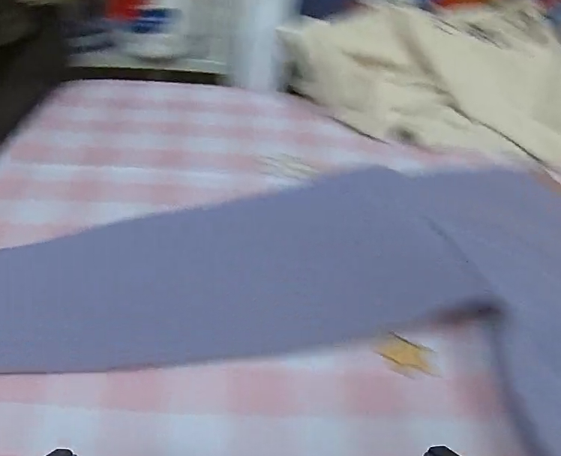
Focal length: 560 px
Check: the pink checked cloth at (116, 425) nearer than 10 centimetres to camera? No.
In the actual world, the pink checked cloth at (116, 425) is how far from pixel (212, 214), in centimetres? Around 15.5 centimetres.
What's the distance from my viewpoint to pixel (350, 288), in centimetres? Around 29.2 centimetres.
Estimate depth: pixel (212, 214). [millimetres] Around 331 millimetres.
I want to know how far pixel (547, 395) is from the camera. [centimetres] Around 24.2 centimetres.
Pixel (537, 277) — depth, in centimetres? Around 31.5 centimetres.
